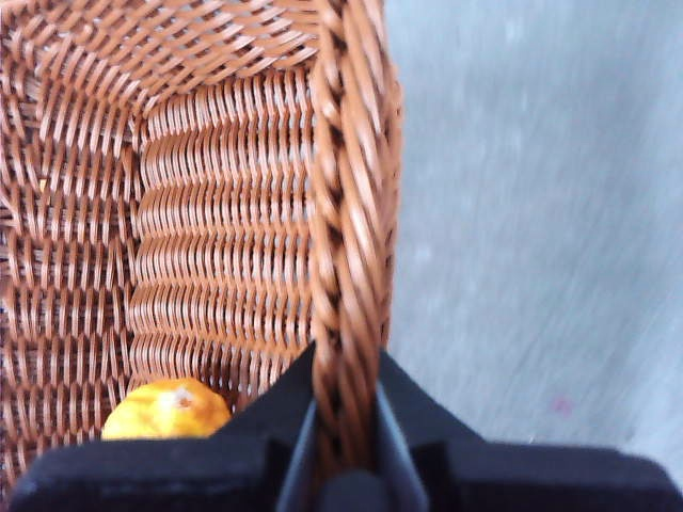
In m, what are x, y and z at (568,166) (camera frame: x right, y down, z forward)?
(0.142, -0.057, 0.315)

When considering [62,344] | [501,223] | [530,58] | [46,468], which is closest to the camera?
[46,468]

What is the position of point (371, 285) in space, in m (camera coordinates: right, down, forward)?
(0.004, 0.006, 0.092)

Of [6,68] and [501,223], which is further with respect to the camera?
[501,223]

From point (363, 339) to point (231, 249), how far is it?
5.00 inches

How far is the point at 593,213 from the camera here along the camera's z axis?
0.993 ft

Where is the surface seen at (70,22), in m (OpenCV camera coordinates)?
(-0.114, -0.095, 0.197)

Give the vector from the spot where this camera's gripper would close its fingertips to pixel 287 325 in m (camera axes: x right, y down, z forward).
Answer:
(-0.024, 0.001, 0.049)

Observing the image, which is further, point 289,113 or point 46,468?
point 289,113

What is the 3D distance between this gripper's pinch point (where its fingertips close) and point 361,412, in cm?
4.5

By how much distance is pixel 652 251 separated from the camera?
0.288 m

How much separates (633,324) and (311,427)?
25.7 cm

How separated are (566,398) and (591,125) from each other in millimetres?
176

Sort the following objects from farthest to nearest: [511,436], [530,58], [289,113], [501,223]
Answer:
1. [530,58]
2. [501,223]
3. [511,436]
4. [289,113]

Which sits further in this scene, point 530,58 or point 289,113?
point 530,58

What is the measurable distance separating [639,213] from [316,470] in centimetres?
28.2

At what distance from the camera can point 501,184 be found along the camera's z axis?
1.066 feet

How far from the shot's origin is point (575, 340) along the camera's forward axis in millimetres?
288

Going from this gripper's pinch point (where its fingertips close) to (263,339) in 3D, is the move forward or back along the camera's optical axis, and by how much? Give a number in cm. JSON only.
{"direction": "forward", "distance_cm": 5.4}

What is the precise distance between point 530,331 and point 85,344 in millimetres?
246

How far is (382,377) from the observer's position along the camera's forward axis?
0.104m

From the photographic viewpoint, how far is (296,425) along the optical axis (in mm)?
85

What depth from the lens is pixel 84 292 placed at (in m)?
0.233

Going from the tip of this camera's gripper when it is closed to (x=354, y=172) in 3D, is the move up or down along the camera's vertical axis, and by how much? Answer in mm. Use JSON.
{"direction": "up", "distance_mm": 42}

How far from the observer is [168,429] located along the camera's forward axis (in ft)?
0.502

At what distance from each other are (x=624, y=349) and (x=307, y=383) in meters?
0.247

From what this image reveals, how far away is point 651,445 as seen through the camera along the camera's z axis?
26.4 centimetres
